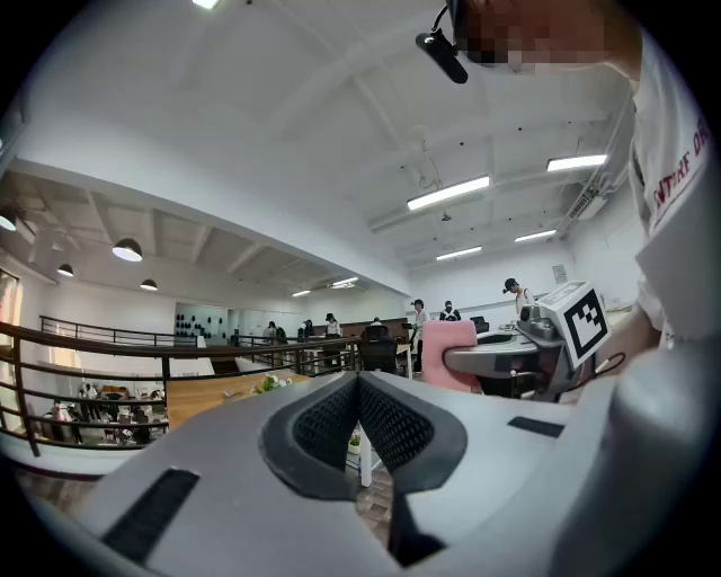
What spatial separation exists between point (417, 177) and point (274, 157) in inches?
92.11

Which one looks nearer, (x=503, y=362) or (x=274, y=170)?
(x=503, y=362)

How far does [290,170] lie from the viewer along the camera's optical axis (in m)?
2.046

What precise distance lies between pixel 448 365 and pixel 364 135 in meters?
2.886

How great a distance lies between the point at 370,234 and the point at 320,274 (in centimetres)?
294.9

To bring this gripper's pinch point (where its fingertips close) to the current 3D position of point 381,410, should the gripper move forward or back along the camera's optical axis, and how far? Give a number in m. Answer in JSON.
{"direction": "back", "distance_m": 0.033}

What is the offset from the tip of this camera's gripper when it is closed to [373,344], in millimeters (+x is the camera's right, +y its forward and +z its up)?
(181, 1825, -596)

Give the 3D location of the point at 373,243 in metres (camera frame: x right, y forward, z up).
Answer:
(0.373, 3.851, 1.046)

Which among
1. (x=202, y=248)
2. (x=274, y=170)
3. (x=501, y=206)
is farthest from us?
(x=202, y=248)

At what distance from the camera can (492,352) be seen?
142mm

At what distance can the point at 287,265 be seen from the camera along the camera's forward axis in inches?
212.63

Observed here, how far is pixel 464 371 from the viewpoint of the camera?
0.533 feet

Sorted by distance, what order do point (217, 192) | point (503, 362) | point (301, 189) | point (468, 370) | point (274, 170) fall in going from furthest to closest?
1. point (301, 189)
2. point (274, 170)
3. point (217, 192)
4. point (468, 370)
5. point (503, 362)

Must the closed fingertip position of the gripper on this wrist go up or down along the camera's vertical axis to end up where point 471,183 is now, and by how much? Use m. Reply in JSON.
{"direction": "up", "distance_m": 1.459}

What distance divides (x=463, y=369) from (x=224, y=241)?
18.259ft

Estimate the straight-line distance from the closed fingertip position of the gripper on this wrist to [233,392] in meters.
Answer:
1.085

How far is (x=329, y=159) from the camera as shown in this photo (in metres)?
2.276

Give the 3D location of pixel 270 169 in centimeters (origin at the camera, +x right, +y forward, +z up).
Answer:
(-110.8, 178.4, 153.7)

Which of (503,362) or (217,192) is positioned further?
(217,192)

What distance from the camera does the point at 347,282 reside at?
602.3 centimetres

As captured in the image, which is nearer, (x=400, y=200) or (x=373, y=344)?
(x=373, y=344)

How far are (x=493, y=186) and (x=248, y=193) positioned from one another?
3906 mm

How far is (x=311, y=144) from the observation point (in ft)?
6.597

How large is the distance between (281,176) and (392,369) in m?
2.802

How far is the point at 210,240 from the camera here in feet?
12.349

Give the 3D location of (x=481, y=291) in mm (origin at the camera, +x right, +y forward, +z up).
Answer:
(3854, 4598, -70)

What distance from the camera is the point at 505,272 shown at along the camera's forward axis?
14.154 feet
